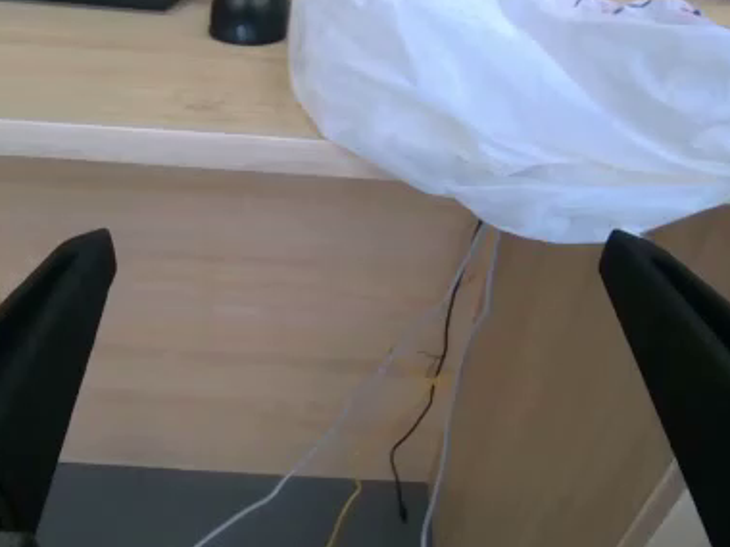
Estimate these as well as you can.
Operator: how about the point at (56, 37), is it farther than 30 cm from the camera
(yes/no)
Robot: yes
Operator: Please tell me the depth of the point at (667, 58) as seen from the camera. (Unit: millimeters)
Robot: 213 mm.
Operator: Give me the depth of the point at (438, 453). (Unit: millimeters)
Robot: It's about 1075 mm away.
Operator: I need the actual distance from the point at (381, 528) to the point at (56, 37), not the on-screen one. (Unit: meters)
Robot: They're about 0.957 m apart.
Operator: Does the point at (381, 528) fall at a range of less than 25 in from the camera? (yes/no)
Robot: no
